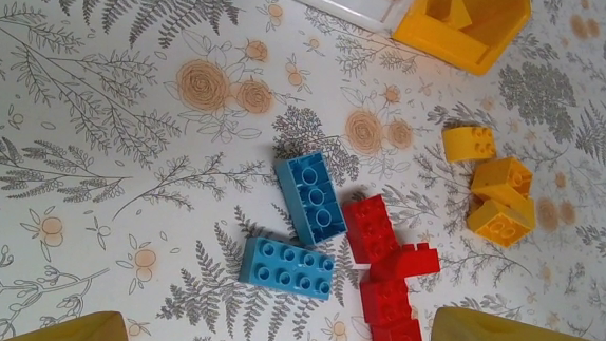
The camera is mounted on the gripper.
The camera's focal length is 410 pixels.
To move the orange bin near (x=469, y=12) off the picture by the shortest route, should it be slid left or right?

Right

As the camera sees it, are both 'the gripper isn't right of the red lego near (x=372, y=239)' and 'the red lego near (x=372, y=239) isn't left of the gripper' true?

Yes

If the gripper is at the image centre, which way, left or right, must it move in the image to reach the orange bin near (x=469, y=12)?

Right

